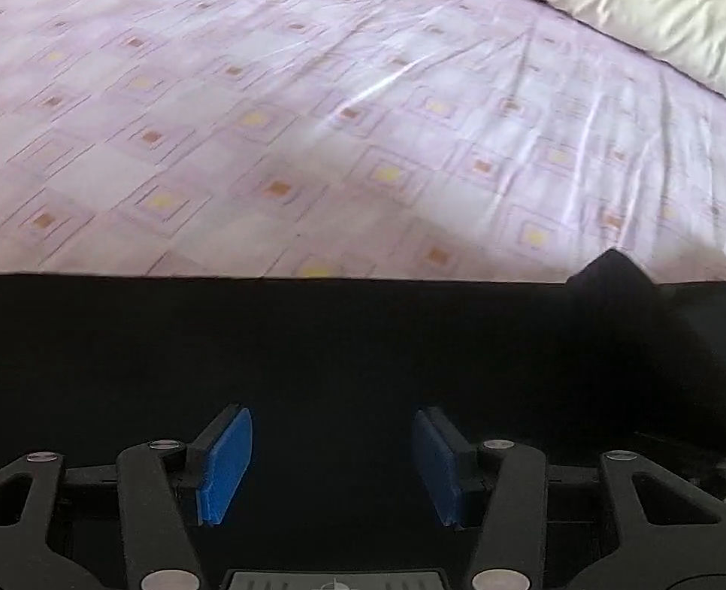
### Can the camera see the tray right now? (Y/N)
N

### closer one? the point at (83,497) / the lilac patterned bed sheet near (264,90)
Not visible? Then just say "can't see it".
the point at (83,497)

